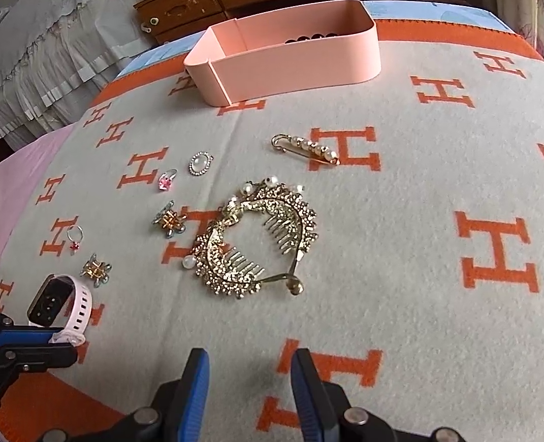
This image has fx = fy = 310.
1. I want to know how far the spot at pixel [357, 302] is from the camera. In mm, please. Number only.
138
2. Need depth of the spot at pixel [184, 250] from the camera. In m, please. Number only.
0.187
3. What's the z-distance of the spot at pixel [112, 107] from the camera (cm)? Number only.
39.3
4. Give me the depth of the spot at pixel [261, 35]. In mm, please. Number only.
327
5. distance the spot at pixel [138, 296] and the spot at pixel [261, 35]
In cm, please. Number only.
31.9
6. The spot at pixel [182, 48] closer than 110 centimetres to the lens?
Yes.
